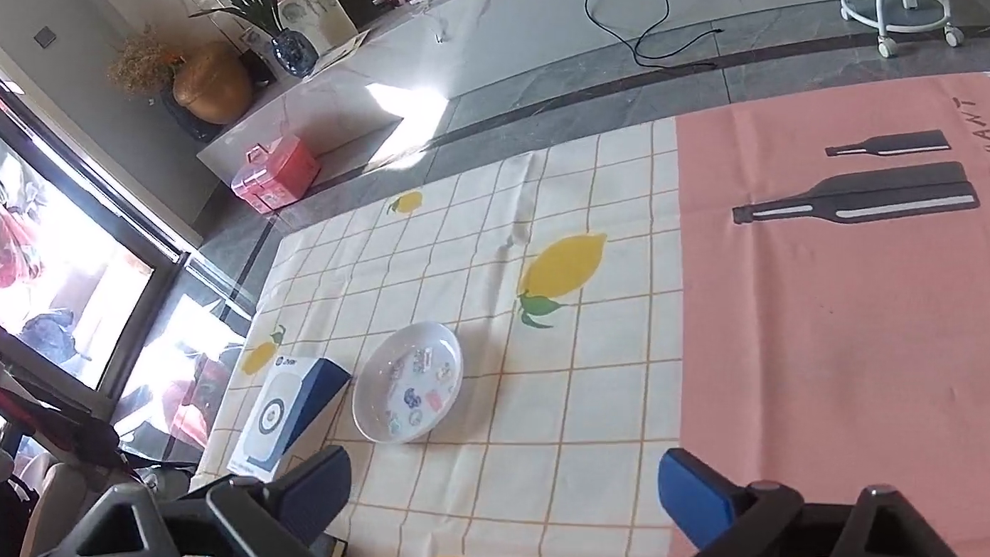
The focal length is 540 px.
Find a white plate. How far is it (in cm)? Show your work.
Location: (410, 381)
Edges: (361, 431), (456, 337)
Span in the image = sqrt((456 - 361)**2 + (431 - 337)**2) = 134 px
Physical span ~ 9.7 cm
Distance from the camera = focal length * physical span / span in the image = 540 * 9.7 / 134 = 39.1 cm
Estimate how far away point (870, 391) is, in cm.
22.0
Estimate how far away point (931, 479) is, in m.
0.181
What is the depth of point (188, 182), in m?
2.010
